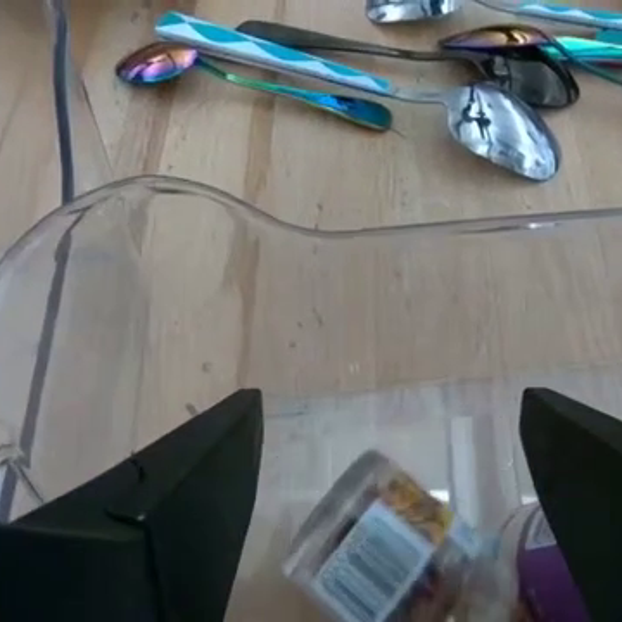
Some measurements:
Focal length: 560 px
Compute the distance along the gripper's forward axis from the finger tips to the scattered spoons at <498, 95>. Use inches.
6.9 inches from the fingertips.
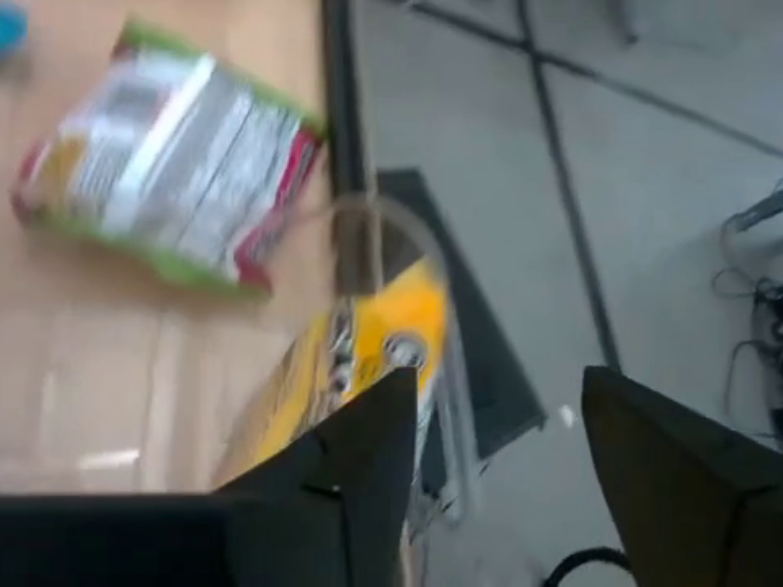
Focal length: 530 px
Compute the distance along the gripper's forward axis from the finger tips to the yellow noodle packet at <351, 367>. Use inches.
2.0 inches from the fingertips.
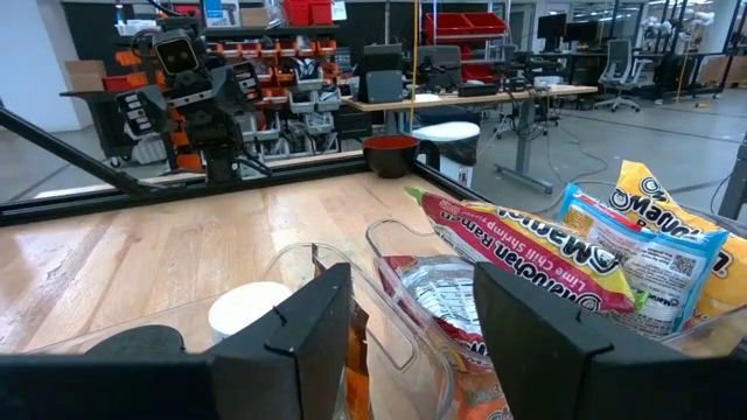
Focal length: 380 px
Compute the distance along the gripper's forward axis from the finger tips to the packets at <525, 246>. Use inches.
3.7 inches from the fingertips.
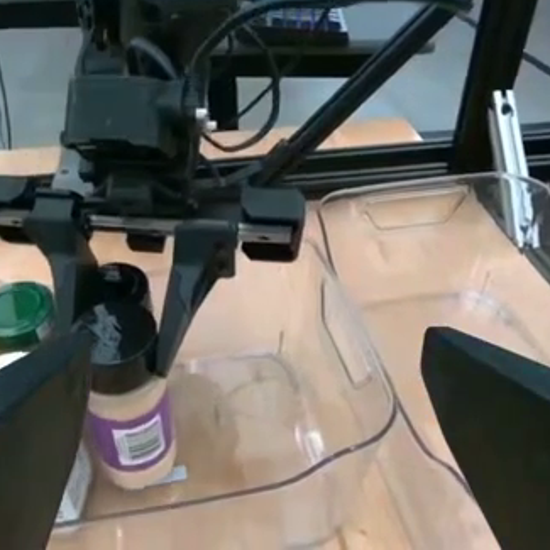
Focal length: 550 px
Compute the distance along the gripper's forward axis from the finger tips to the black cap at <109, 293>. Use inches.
7.0 inches from the fingertips.
